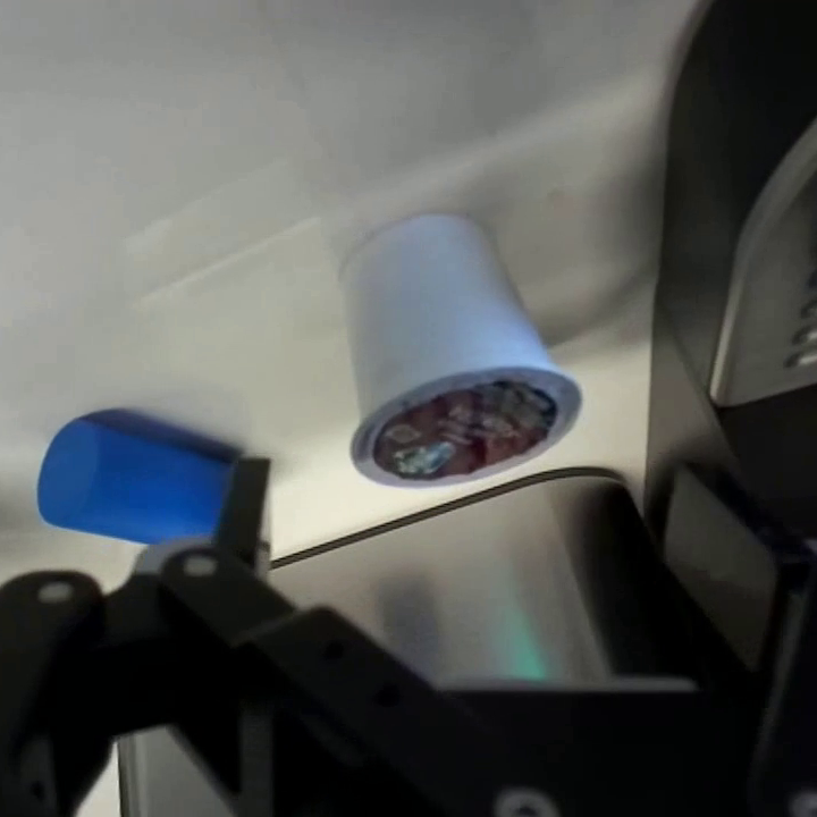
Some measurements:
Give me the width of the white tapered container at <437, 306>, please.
Looks like 3.8 cm.
